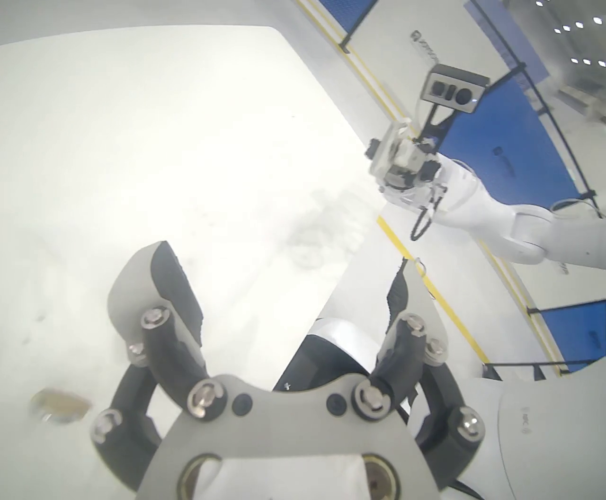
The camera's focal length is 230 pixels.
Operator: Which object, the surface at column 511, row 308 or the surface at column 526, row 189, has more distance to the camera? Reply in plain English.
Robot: It would be the surface at column 511, row 308.
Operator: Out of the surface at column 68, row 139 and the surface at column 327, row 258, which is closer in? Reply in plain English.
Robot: The surface at column 68, row 139, I think.
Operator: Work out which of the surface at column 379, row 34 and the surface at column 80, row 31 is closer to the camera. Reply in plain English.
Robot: Pretty sure it's the surface at column 80, row 31.
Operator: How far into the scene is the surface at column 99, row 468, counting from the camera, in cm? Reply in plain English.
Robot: I'd estimate 19.5 cm.
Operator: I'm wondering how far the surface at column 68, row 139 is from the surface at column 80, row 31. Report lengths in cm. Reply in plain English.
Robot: That's roughly 139.6 cm.
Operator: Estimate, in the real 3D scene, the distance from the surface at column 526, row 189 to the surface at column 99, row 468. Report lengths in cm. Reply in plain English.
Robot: They're about 371.5 cm apart.
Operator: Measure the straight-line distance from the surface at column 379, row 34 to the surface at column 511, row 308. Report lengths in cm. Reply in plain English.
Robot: My estimate is 373.0 cm.
